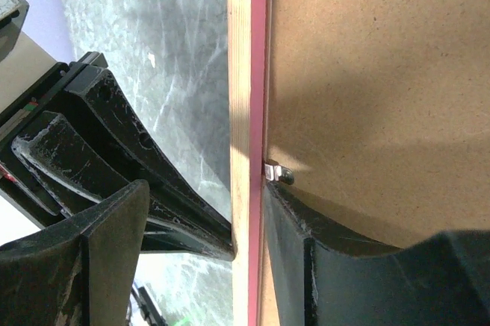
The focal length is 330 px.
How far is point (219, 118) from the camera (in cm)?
19.4
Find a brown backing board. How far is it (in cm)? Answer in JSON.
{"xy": [398, 110], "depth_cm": 9.7}
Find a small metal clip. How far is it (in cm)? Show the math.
Pixel: (277, 173)
Endpoints: (264, 171), (294, 177)
Apparent size = sqrt((294 - 264)**2 + (177 - 171)**2) = 31 px
Physical size ~ 1.4 cm
Depth = focal length * physical size / apparent size = 330 * 1.4 / 31 = 14.9 cm
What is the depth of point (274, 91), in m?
0.135
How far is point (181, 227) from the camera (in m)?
0.167
